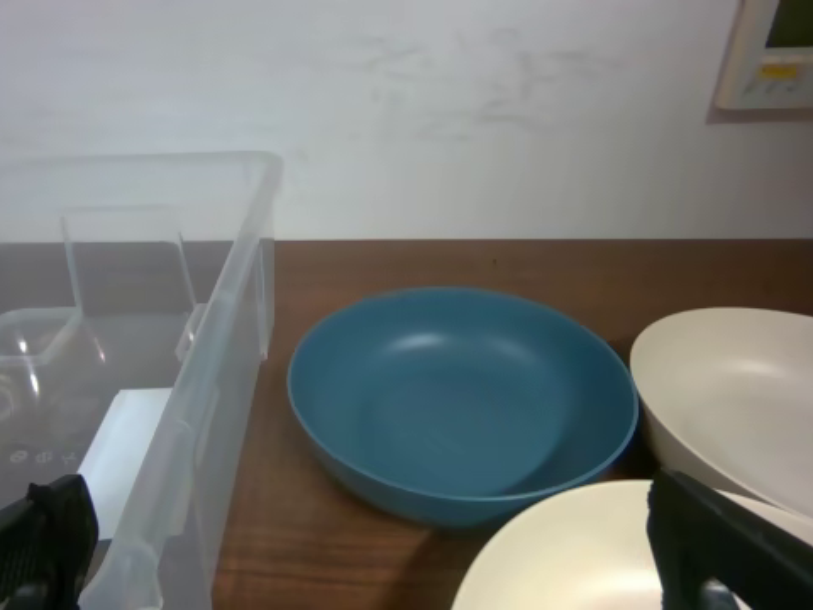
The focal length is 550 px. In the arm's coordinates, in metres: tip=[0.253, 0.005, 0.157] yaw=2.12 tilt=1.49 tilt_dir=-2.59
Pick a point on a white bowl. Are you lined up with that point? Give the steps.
White bowl: pixel (771, 387)
Going straight down, the gripper lands: below the image
Error right in the image ≈ 0.282 m
Error up in the image ≈ 0.237 m
Image right, in the arm's axes = (cos(yaw), sin(yaw)) = (cos(2.12), sin(2.12)) = (-0.522, 0.853)
Image up, in the arm's axes = (-sin(yaw), cos(yaw)) = (-0.853, -0.522)
Move = error right × image right + error up × image up = 0.282 × (-0.522, 0.853) + 0.237 × (-0.853, -0.522) = (-0.349, 0.117) m
Goal = tip + move = (0.253, 0.005) + (-0.349, 0.117) = (-0.096, 0.122) m
Distance to move = √((-0.349)² + 0.117²) = 0.368 m
Lined up (within 0.02 m)? 0.368 ≥ 0.02, so no
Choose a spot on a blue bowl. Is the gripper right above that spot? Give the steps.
Blue bowl: pixel (466, 397)
Going straight down, the gripper lands: below the image
Error right in the image ≈ 0.070 m
Error up in the image ≈ 0.231 m
Image right, in the arm's axes = (cos(yaw), sin(yaw)) = (cos(2.12), sin(2.12)) = (-0.522, 0.853)
Image up, in the arm's axes = (-sin(yaw), cos(yaw)) = (-0.853, -0.522)
Move = error right × image right + error up × image up = 0.070 × (-0.522, 0.853) + 0.231 × (-0.853, -0.522) = (-0.234, -0.061) m
Goal = tip + move = (0.253, 0.005) + (-0.234, -0.061) = (0.019, -0.056) m
Distance to move = √((-0.234)² + (-0.061)²) = 0.242 m
Lined up (within 0.02 m)? 0.242 ≥ 0.02, so no
